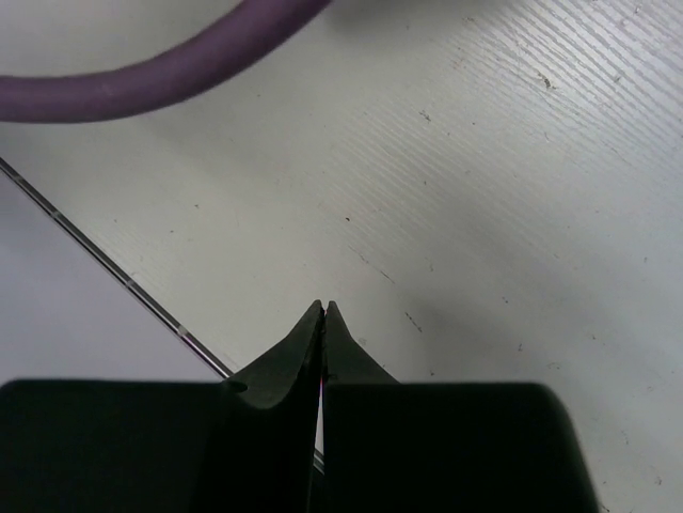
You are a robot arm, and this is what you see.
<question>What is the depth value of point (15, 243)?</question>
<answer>Depth: 40.2 cm.</answer>
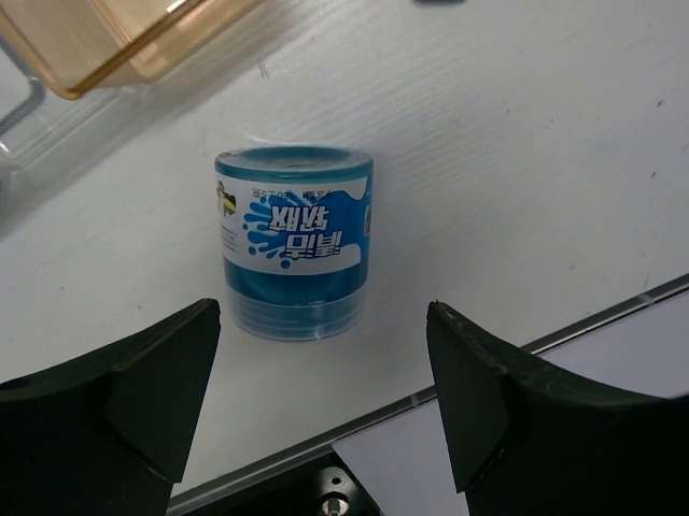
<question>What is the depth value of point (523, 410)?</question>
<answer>Depth: 7.1 cm.</answer>
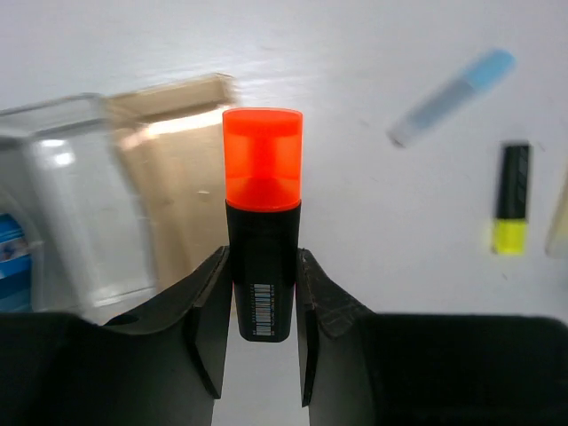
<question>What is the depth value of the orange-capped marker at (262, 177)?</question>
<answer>Depth: 11.5 cm.</answer>
